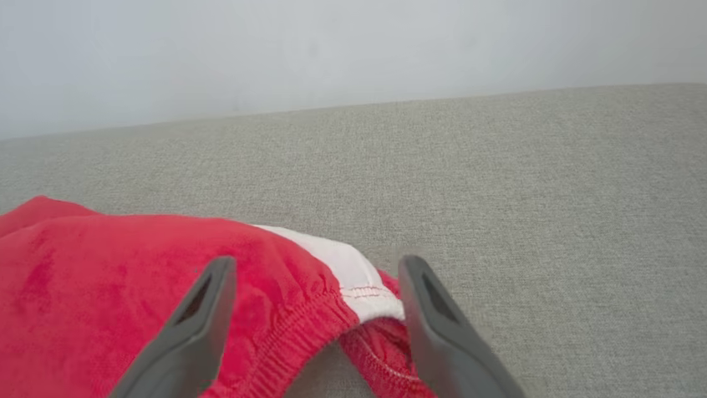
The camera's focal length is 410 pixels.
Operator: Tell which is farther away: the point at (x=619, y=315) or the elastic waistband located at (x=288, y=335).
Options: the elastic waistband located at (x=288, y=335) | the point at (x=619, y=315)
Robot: the point at (x=619, y=315)
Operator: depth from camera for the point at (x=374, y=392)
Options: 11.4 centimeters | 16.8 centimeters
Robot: 16.8 centimeters
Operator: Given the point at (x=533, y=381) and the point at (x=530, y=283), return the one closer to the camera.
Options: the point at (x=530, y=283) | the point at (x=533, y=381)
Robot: the point at (x=533, y=381)
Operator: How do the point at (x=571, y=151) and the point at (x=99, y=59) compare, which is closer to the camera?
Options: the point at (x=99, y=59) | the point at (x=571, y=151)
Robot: the point at (x=571, y=151)
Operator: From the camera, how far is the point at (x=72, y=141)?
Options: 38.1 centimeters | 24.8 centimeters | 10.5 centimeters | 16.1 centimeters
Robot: 38.1 centimeters
